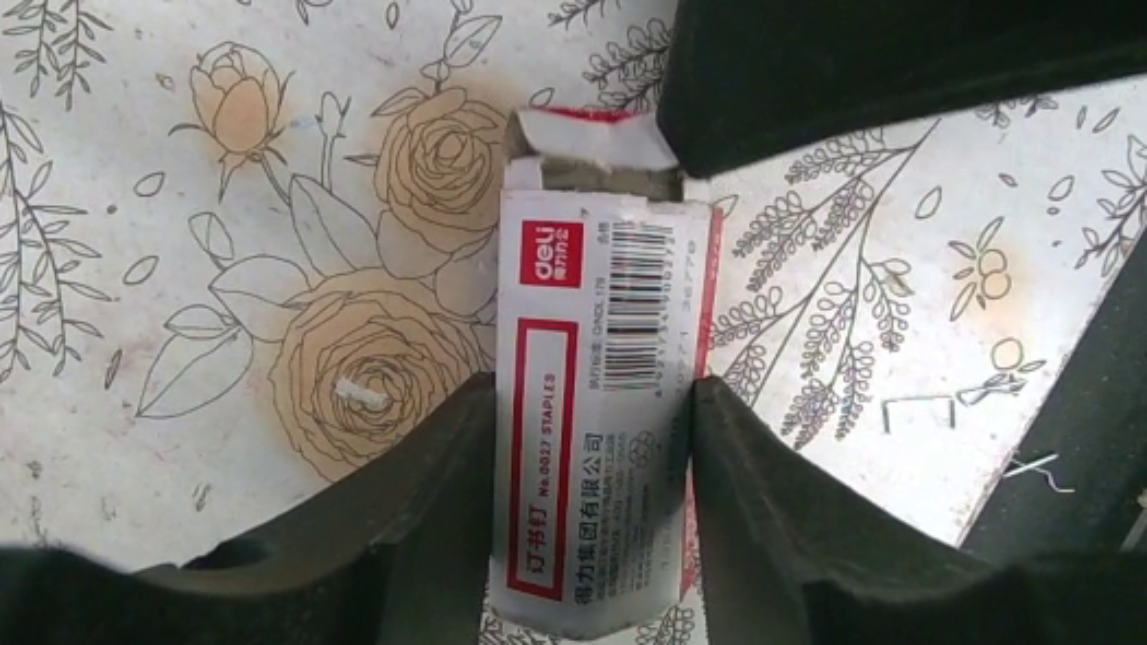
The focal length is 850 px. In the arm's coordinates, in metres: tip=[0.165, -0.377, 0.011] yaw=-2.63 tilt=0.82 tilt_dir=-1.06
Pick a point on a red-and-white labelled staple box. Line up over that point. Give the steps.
Red-and-white labelled staple box: at (606, 274)
Spot straight below the gripper: (592, 393)
Error right in the image: about 0.002 m
Error up in the image: about 0.022 m
Image right, in the arm's axes = (cos(yaw), sin(yaw)) = (cos(-2.63), sin(-2.63)) = (-0.872, -0.490)
Image up, in the arm's axes = (-sin(yaw), cos(yaw)) = (0.490, -0.872)
Move = error right * image right + error up * image up = 0.002 * (-0.872, -0.490) + 0.022 * (0.490, -0.872) = (0.009, -0.020) m
Target = tip + move = (0.165, -0.377) + (0.009, -0.020) = (0.174, -0.397) m
Length of the move = sqrt(0.009^2 + (-0.020)^2) = 0.022 m
Lined up to begin with (within 0.02 m)? 0.022 >= 0.02, so no
